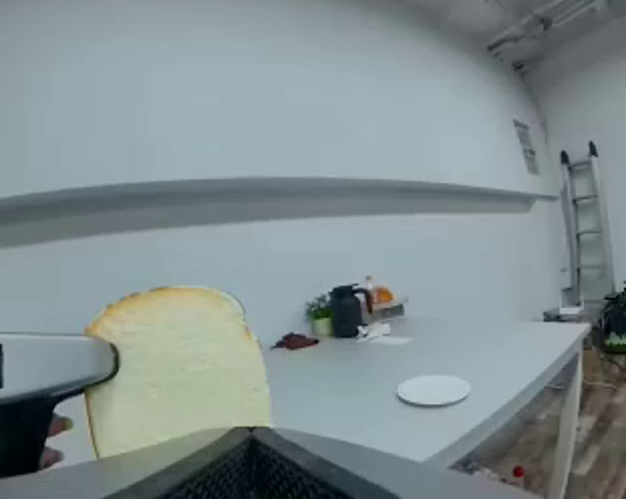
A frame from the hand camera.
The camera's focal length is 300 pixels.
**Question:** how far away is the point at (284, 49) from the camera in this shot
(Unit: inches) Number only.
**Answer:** 56.6

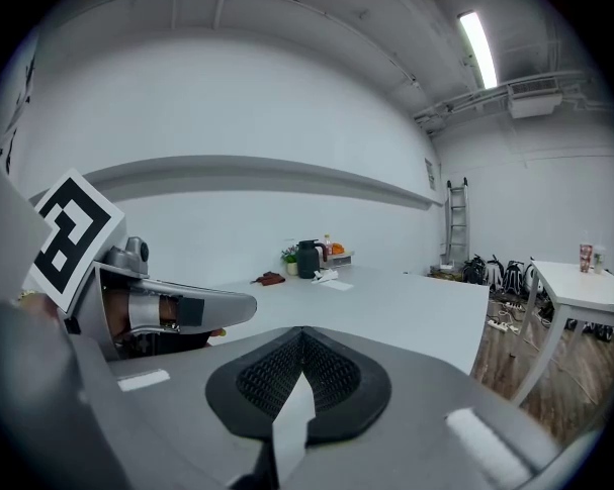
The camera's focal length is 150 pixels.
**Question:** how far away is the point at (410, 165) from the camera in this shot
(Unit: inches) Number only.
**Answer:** 65.9

